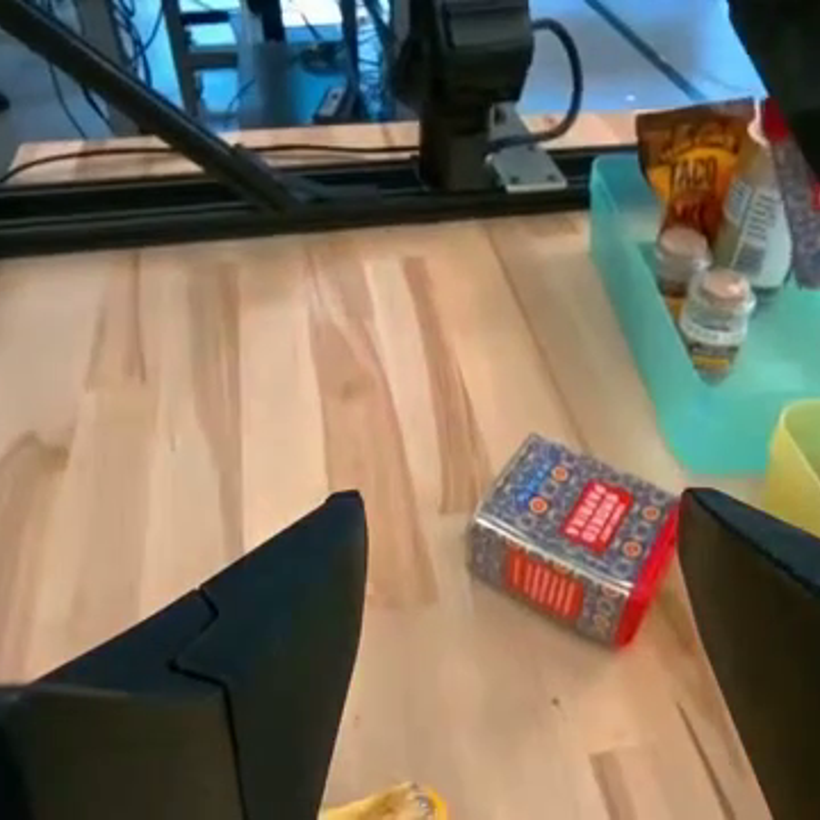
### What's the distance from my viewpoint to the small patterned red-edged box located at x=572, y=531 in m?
From the lens, the small patterned red-edged box located at x=572, y=531 is about 0.319 m away.

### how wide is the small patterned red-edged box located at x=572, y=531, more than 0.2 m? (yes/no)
No.

